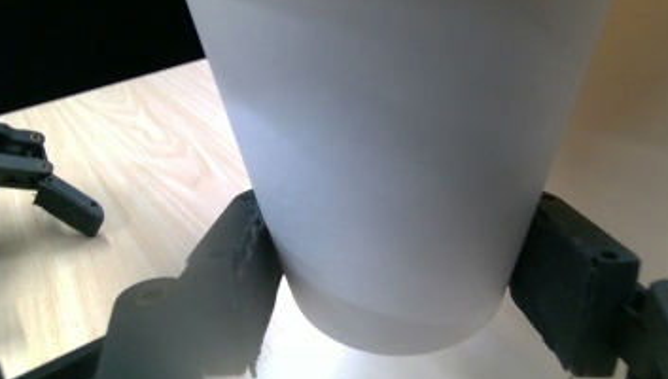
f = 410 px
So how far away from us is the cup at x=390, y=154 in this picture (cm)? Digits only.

5.5

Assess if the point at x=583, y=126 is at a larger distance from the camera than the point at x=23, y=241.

No

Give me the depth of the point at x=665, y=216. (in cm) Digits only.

10.4

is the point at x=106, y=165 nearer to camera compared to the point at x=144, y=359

No

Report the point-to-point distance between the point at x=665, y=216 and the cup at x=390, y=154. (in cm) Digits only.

9.5

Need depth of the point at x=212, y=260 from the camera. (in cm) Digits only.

7.3

